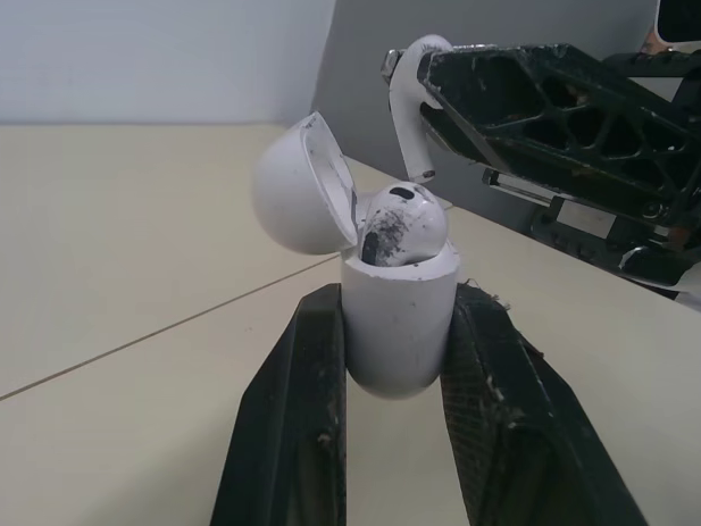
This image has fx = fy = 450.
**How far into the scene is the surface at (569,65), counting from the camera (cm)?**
Estimated at 7.9 cm.

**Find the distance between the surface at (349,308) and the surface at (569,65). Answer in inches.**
Roughly 2.3 in in a straight line.

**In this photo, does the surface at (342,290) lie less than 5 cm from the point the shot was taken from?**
no

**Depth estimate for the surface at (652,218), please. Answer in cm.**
About 9.5 cm from the camera.

